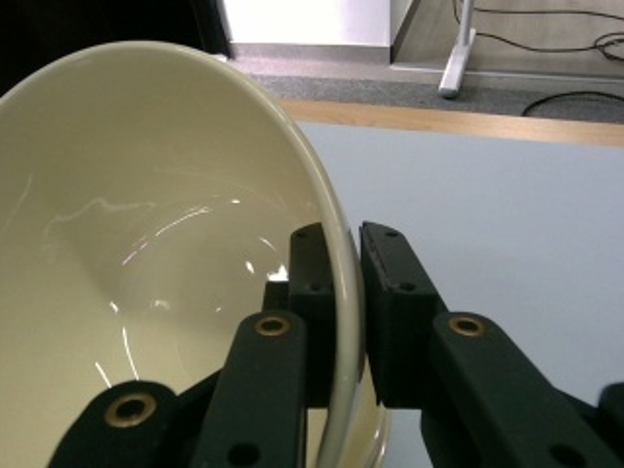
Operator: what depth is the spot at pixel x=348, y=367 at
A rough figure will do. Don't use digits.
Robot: Seventy-six millimetres
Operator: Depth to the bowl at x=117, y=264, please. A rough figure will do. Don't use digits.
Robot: One hundred eighty-five millimetres
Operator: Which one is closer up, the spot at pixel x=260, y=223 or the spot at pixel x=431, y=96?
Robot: The spot at pixel x=260, y=223
